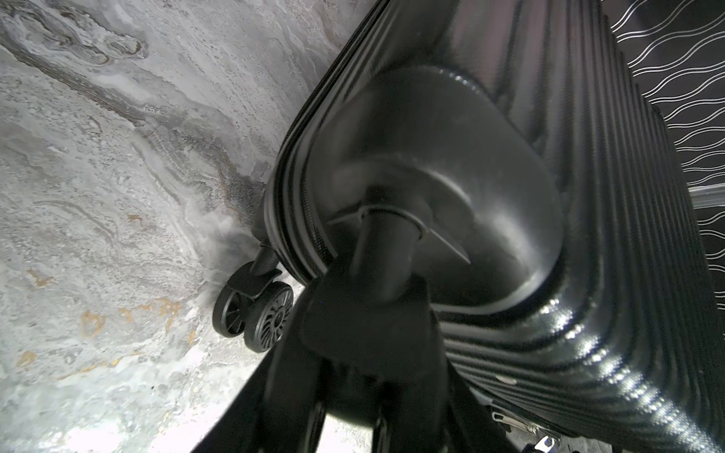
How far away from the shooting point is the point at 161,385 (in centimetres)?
19.6

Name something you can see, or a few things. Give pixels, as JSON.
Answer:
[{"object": "black caster", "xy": [382, 251]}]

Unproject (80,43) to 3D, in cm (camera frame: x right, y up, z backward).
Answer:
(-22.3, 13.1, -20.2)

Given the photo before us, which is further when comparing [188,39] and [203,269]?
[188,39]

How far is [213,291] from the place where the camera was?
0.223 metres

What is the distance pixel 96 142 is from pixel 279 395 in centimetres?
25.0

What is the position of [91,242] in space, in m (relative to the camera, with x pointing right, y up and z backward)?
(-0.199, -0.018, -0.188)

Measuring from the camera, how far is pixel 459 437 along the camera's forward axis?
63 mm

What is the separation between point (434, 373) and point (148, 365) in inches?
9.22

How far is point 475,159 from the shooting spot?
0.211 ft

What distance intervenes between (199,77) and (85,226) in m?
0.152

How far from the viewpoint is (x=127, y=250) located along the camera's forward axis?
19.8cm

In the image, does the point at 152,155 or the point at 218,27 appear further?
the point at 218,27

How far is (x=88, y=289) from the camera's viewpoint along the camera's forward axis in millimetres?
184

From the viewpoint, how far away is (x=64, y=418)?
169mm

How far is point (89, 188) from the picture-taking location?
192mm

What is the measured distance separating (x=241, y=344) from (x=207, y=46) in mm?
271

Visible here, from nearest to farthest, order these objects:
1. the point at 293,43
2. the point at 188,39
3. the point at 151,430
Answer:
the point at 151,430, the point at 188,39, the point at 293,43
